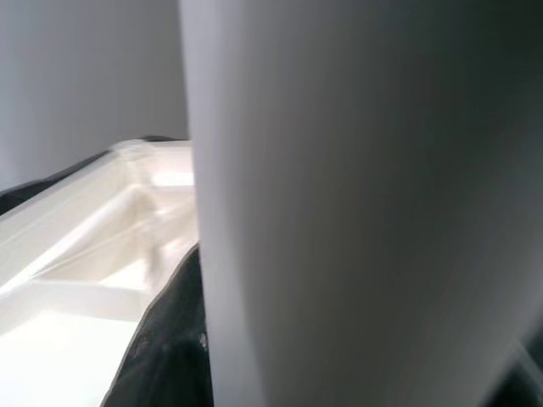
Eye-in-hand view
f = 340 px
line length the point at 415,352 to the point at 453,18 (centimeters)	7.4
the point at 483,334 z distance from camera (centimeters)	8.4
distance from camera to the point at 280,81 (centimeters)	11.8
the point at 453,18 depth value (centimeters)	7.7
Euclidean distance the point at 312,167 to the point at 393,210 (centimeters)	2.7
